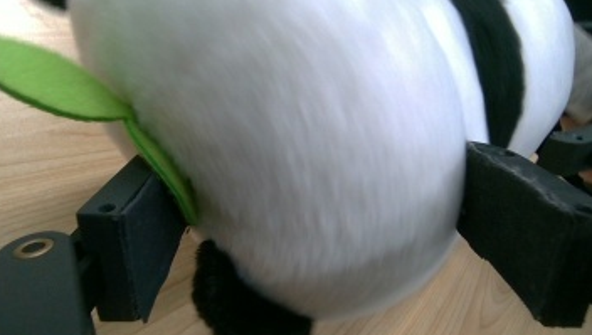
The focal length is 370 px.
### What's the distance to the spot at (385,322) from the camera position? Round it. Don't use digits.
Twenty-one centimetres.

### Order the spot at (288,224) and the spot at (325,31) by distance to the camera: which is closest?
The spot at (325,31).

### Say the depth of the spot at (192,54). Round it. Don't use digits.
Seven centimetres.

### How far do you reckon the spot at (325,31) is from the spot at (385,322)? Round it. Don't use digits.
Nineteen centimetres.

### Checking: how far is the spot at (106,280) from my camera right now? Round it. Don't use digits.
Seven centimetres.

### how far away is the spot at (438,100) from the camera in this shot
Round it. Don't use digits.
Eight centimetres.

